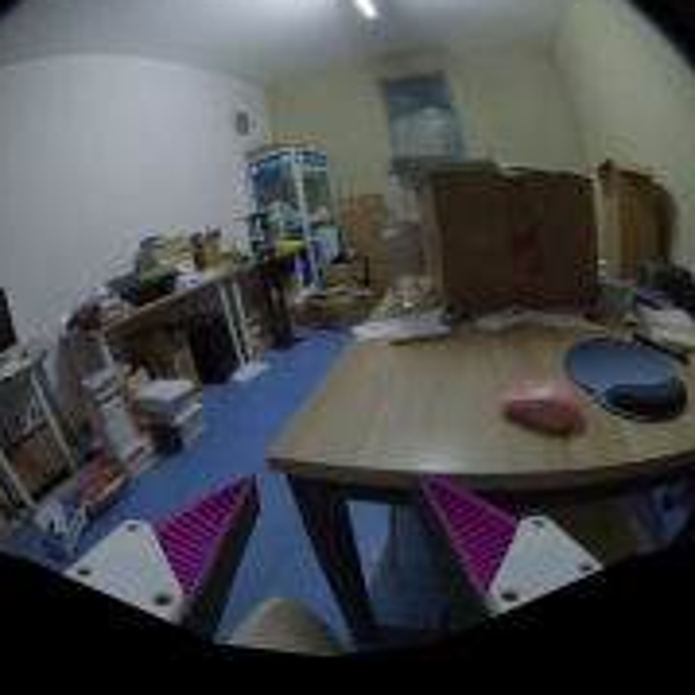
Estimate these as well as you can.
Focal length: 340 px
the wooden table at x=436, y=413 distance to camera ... 0.41 m
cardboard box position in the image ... x=502, y=238
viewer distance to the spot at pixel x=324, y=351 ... 2.63 m
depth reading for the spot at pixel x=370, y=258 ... 3.60 m
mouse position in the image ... x=545, y=413
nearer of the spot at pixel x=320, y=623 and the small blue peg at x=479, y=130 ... Not in view
